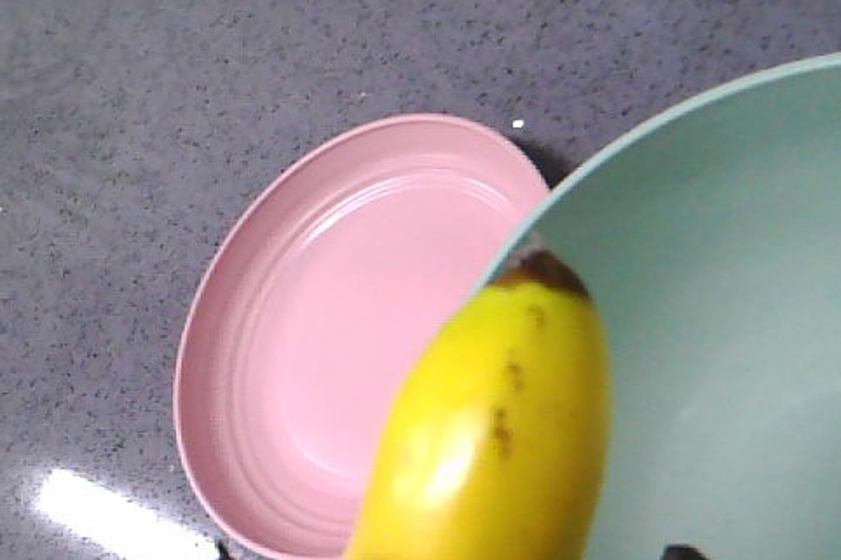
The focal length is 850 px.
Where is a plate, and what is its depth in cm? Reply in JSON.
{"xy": [376, 234], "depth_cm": 39.2}
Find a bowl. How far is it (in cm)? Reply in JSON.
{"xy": [779, 243], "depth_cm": 24.7}
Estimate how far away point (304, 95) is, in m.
0.466
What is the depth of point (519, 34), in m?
0.396
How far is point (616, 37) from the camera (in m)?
0.365
